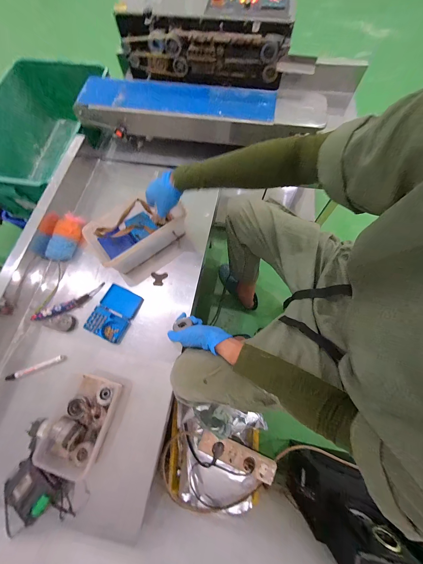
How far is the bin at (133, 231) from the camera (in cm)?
63.7
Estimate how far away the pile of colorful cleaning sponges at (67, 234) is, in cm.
67.1
